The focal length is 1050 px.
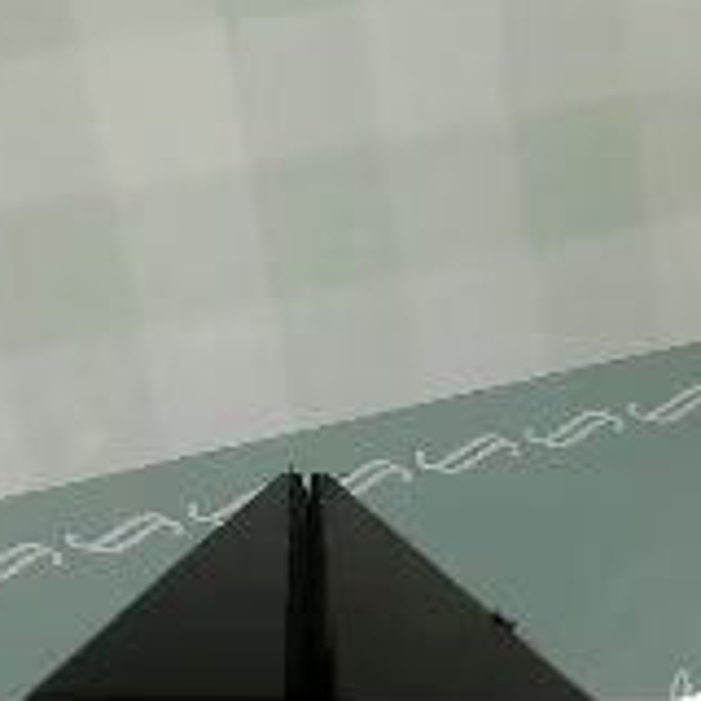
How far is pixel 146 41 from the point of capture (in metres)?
0.28

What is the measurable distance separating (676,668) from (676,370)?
0.324 feet

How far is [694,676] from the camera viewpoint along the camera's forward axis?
1.145 ft

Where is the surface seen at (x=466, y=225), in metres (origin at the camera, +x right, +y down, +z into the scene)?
(0.034, -0.037, 0.312)

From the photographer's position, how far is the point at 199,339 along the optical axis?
29.9 centimetres

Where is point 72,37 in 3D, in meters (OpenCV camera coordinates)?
(-0.075, -0.084, 0.281)

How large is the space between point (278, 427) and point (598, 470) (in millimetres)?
103

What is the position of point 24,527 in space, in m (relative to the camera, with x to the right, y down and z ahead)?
(-0.092, 0.050, 0.295)

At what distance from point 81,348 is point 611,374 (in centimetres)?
16.1

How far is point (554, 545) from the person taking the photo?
1.090 feet

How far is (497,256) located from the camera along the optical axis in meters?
0.32

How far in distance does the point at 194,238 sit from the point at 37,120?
0.173ft

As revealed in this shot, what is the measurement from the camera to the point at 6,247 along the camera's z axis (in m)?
0.28

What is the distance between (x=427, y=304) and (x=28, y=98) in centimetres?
12.6

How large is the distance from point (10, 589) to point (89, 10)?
162 mm

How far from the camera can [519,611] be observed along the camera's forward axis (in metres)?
0.33

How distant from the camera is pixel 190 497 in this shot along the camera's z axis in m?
0.30

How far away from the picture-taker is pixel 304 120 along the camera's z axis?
0.30 meters
